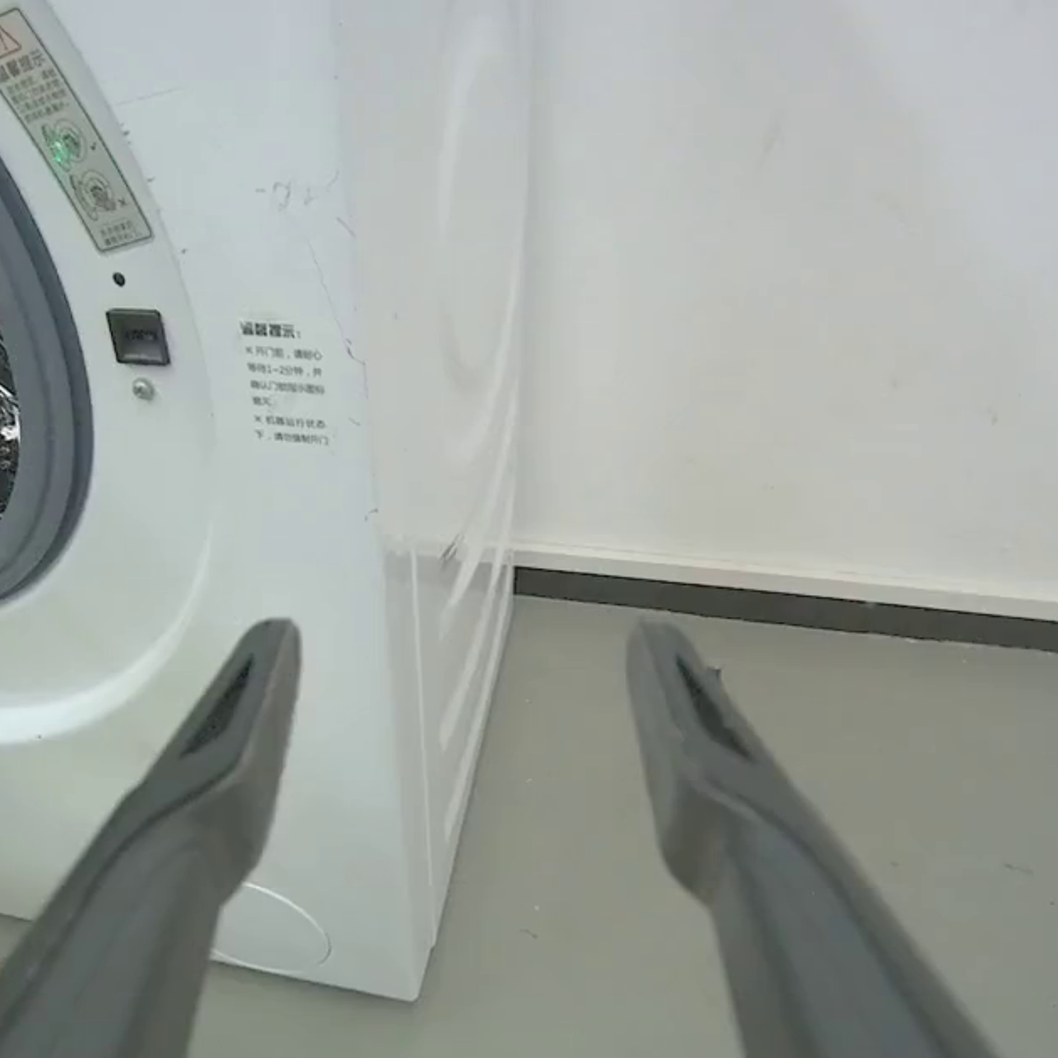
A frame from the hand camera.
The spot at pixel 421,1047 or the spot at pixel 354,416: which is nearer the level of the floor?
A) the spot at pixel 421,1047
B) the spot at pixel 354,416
A) the spot at pixel 421,1047
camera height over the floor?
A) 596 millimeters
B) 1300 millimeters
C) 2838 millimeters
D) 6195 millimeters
A) 596 millimeters
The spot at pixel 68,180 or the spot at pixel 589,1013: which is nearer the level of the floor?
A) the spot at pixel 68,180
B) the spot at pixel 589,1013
B) the spot at pixel 589,1013
